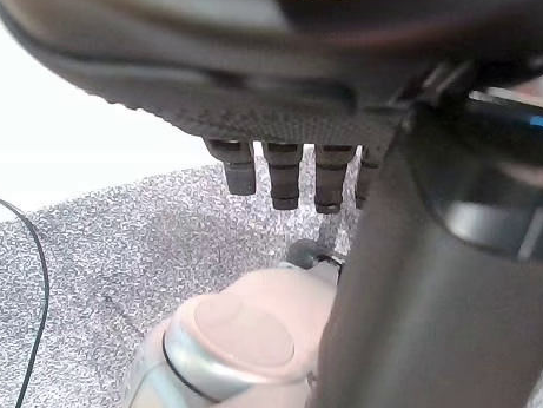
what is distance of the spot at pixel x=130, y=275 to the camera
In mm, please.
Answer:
about 552 mm
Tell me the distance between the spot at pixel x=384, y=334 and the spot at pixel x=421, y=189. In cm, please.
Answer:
about 2.7 cm
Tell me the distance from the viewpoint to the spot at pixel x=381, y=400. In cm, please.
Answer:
about 6.6 cm
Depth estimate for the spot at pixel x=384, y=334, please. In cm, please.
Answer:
about 6.2 cm
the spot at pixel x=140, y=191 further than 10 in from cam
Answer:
yes
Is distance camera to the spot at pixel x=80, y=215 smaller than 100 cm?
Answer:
yes
